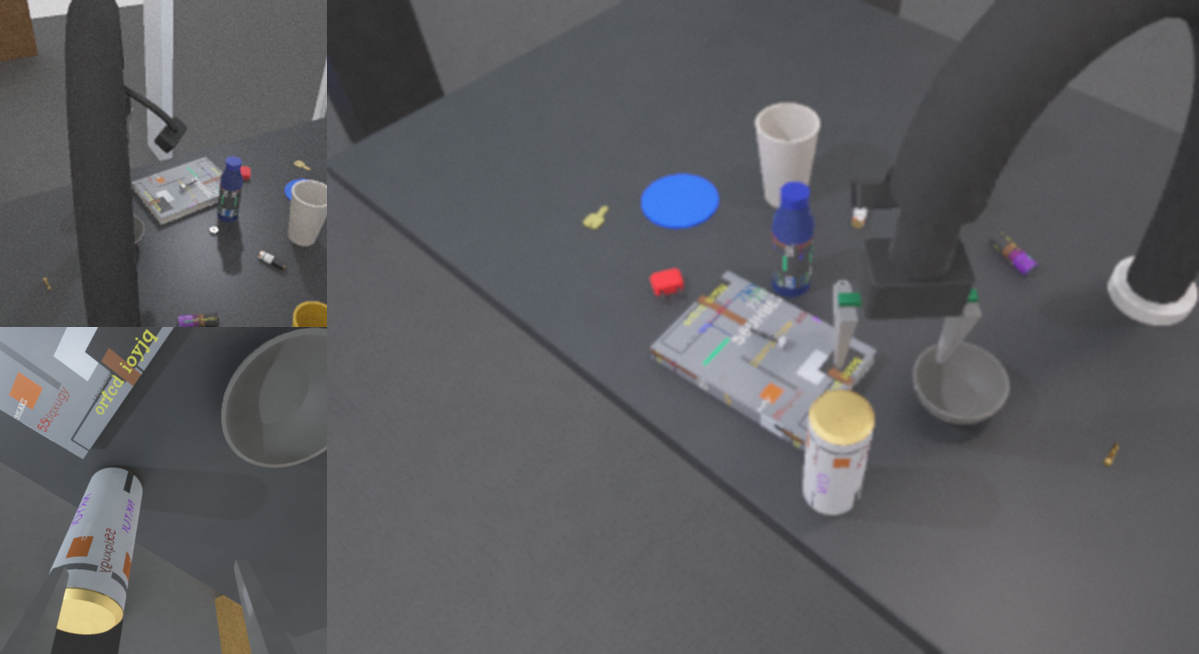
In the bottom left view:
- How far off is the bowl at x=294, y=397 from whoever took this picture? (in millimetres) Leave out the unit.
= 197
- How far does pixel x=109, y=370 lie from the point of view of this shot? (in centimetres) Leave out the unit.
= 18
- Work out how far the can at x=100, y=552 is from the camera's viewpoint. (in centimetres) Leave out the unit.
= 17
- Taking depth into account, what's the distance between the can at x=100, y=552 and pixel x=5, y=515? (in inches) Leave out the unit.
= 65
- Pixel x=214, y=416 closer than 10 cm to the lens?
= No
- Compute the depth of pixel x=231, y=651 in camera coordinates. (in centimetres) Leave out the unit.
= 170
